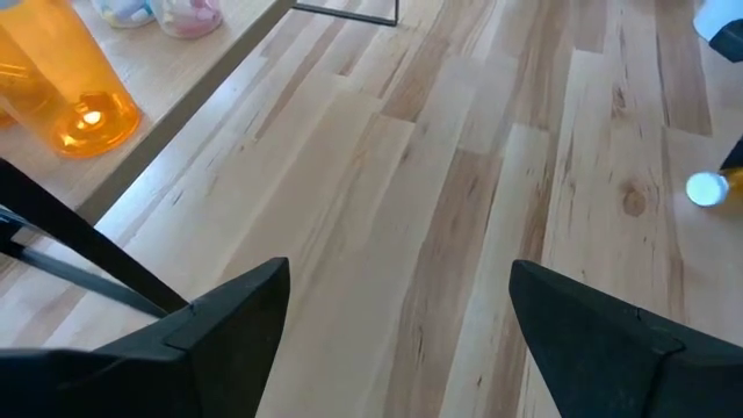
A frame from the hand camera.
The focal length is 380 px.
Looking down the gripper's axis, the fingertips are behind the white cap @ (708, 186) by 197 mm.
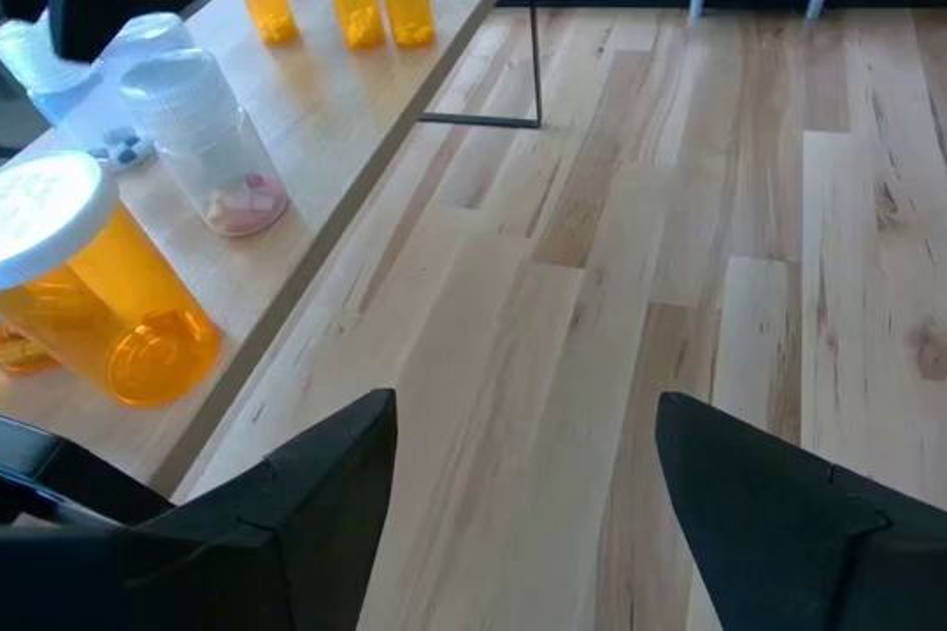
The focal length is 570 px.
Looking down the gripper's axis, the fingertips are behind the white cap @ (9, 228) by 34 mm.
